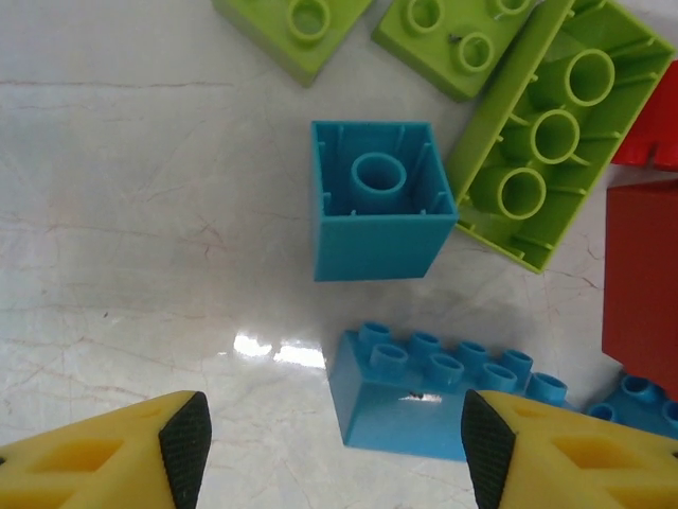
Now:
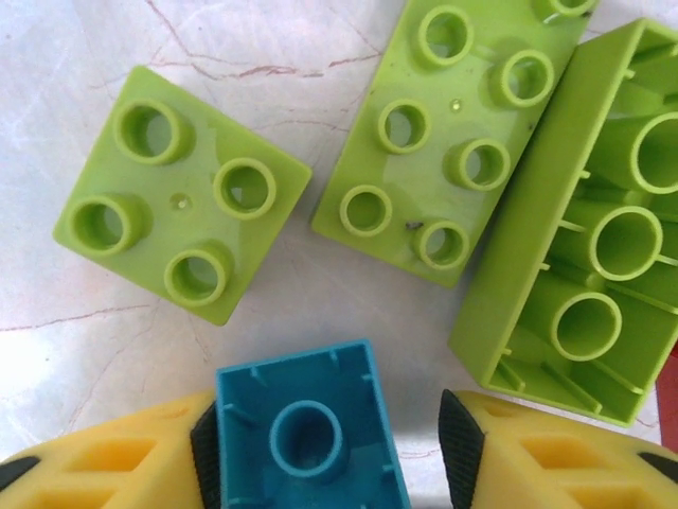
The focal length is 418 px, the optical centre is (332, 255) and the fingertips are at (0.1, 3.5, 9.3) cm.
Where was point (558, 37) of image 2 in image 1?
out of view
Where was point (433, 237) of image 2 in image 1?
[470, 43]
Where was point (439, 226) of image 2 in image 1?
[475, 35]
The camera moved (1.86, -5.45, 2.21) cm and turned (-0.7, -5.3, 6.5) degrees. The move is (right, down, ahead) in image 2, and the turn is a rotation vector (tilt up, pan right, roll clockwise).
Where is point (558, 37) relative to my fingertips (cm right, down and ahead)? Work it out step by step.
Same point in image 1: out of view, so can't triangulate
Estimated depth ≈ 7.3 cm
Right of the camera = (x - centre x) * depth / focal length = (558 - 332) * 7.3 / 418 = 3.9 cm
Down from the camera = (y - centre y) * depth / focal length = (37 - 255) * 7.3 / 418 = -3.8 cm
Offset = (right, down, depth) - fingertips = (3.9, -3.8, 7.3) - (0.1, 3.5, 9.3) = (3.8, -7.3, -2.0) cm
Between the fingers? no
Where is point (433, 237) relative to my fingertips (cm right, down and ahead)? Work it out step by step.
Same point in image 1: (470, 43)
Lens distortion: small
Without the rotation = (470, 43) rotated by (0.7, 5.3, -6.5) degrees = (489, 12)
Parallax in y = 12 - 237 = -225 px
Pixels from centre = 12 - 255 = -243 px
Depth = (focal length * move down - pixels from centre * move ahead) / parallax = (418 * (-5.45) - (-243) * 2.21) / (-225) = (-2278.1 - (-537.03)) / (-225) = -1741.07 / (-225) = 7.7 cm
Right of the camera = (x - centre x) * depth / focal length = (433 - 332) * 7.7 / 418 = 1.9 cm
Down from the camera = (y - centre y) * depth / focal length = (237 - 255) * 7.7 / 418 = -0.3 cm
Offset = (right, down, depth) - fingertips = (1.9, -0.3, 7.7) - (0.1, 3.5, 9.3) = (1.8, -3.8, -1.6) cm
Between the fingers? no
